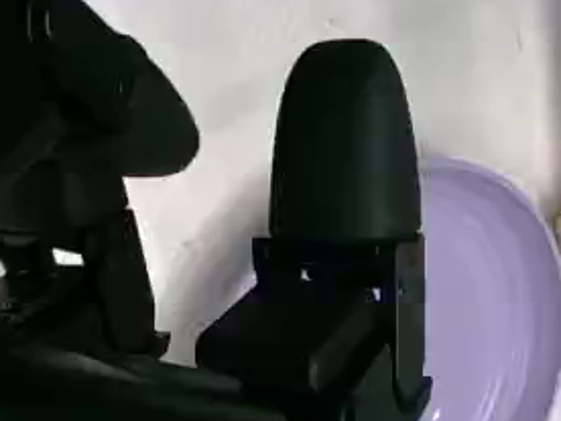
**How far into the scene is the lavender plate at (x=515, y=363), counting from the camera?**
15.3 inches

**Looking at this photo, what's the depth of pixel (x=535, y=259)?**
14.5 inches

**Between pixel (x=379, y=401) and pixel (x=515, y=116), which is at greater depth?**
pixel (x=515, y=116)

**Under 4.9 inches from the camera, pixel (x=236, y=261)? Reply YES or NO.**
NO

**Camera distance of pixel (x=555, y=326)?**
14.9 inches

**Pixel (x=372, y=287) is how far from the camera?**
4.7 inches

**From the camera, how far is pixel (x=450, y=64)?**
13.5 inches

